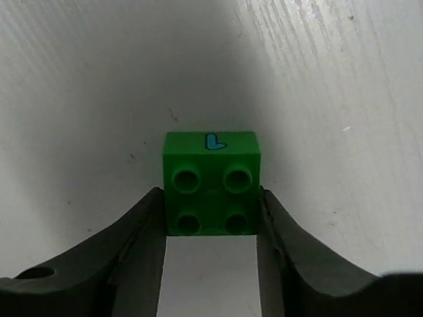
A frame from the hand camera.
| the small green four-stud brick seen at (x=210, y=183) width estimate | 3 centimeters |
| the small green four-stud brick seen at (x=210, y=183) camera range | 13 centimeters |
